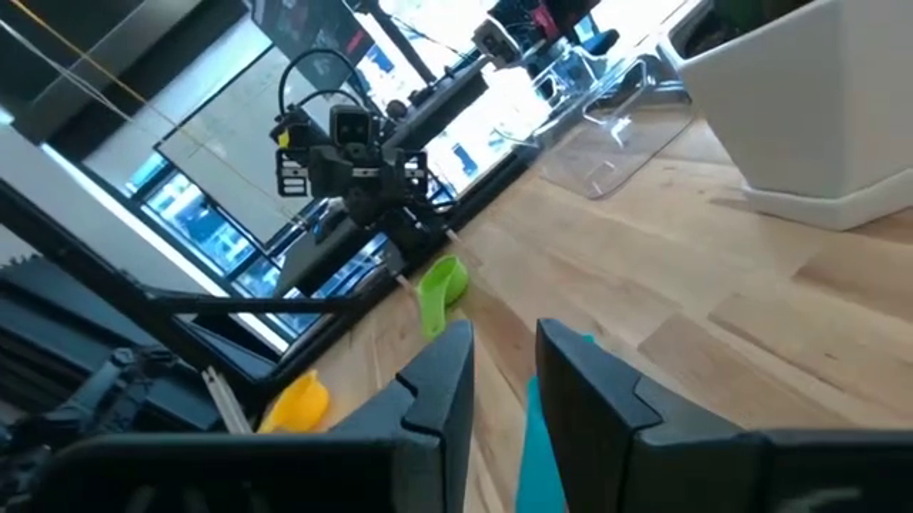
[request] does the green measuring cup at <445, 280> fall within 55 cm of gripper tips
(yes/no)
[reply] yes
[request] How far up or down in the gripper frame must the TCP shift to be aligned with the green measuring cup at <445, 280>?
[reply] 16.1 cm down
